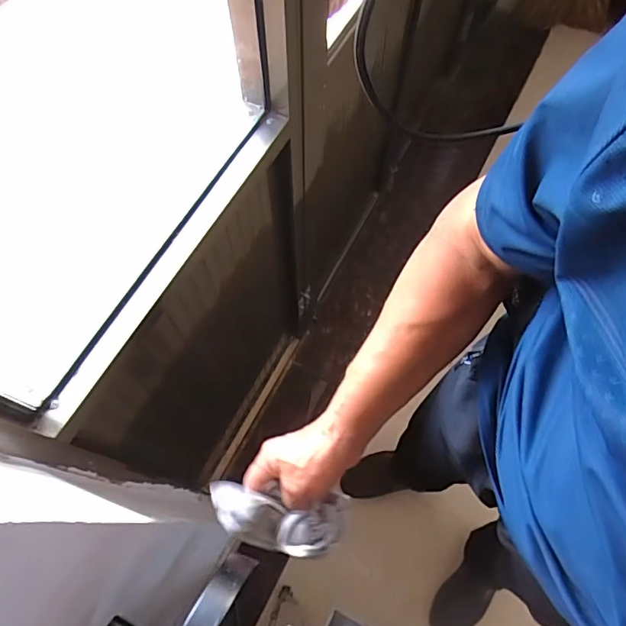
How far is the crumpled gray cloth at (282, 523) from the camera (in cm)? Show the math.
Endpoints: (215, 513), (343, 527)
Actual size ≈ 13.8 cm
Size in pixels = sqrt((343 - 215)^2 + (527 - 513)^2) = 129 px
Focal length ≈ 500 px
Depth = focal length * actual size / size in pixels = 500 * 13.8 / 129 = 53.5 cm
